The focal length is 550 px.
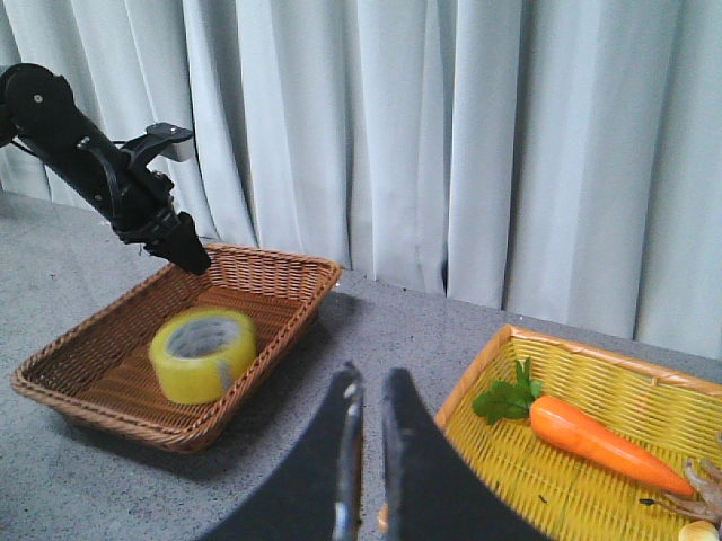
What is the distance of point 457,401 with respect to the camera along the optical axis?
20.07 inches

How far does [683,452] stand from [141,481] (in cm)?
50.2

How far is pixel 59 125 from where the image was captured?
0.465 meters

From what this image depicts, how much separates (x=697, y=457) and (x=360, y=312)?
415 millimetres

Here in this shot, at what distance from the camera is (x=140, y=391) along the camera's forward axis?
61.4cm

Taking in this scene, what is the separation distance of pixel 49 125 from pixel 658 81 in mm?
560

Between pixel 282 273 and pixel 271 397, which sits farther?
pixel 282 273

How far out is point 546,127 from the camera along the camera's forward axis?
63.0cm

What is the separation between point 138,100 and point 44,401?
52.4 centimetres

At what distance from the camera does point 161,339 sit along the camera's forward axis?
0.606m

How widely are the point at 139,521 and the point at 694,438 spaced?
0.500 meters

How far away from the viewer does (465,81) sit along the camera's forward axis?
2.045 feet

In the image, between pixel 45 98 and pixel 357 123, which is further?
pixel 357 123

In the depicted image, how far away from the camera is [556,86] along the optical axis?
0.602 m

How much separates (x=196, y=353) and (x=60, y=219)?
26.27 inches

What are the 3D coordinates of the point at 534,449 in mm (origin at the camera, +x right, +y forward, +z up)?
(160, 526, -180)

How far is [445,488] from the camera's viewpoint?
0.071 m

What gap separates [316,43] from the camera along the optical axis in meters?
0.705

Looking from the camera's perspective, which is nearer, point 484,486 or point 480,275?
point 484,486

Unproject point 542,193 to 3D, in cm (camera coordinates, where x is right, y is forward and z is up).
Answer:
(21.3, 66.9, 7.9)

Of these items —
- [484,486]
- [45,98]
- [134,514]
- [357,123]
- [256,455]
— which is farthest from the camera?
[357,123]

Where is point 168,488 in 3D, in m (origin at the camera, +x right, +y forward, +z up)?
(-0.182, 0.515, -0.213)

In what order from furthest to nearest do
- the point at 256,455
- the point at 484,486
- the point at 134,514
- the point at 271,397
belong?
1. the point at 271,397
2. the point at 256,455
3. the point at 134,514
4. the point at 484,486
